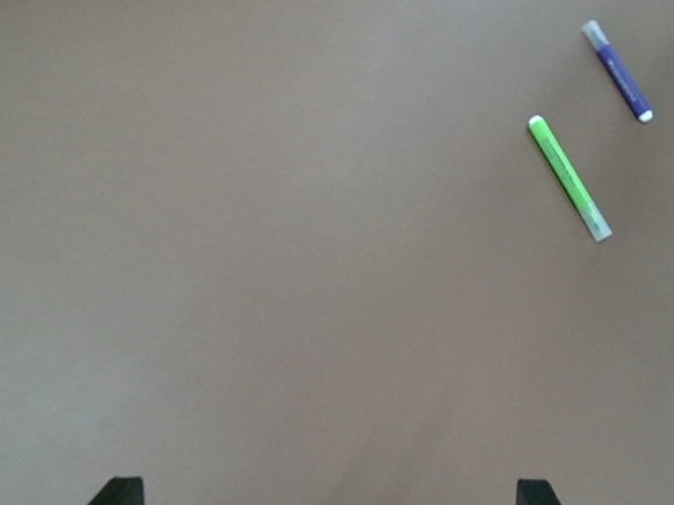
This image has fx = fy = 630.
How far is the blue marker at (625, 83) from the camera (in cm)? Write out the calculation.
True size ≈ 12.9 cm
Edges: (588, 23), (648, 120)
Apparent size = sqrt((648 - 588)^2 + (120 - 23)^2) = 114 px
Depth = focal length * true size / apparent size = 630 * 12.9 / 114 = 71.3 cm
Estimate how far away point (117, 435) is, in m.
0.34
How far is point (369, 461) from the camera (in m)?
0.39
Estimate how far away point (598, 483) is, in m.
0.44
